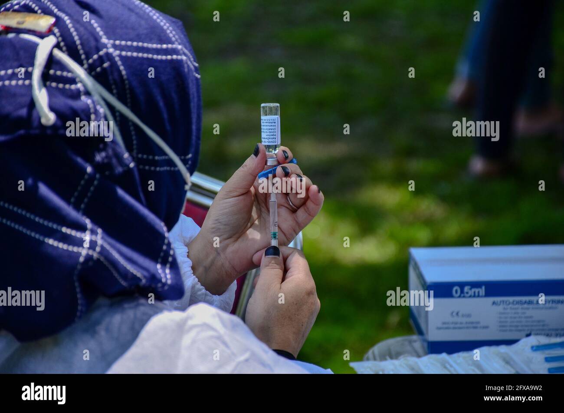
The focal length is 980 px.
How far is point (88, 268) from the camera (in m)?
0.752
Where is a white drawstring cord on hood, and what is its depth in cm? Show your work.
Position in the image: (96, 94)
Edges: (18, 35), (189, 173)
Size in the image = √((189 − 18)² + (173 − 35)²) = 220 px
True size ≈ 17.0 cm
Depth = focal length × true size / size in the image = 980 × 17.0 / 220 = 75.7 cm
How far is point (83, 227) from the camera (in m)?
0.751
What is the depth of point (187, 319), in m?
0.773
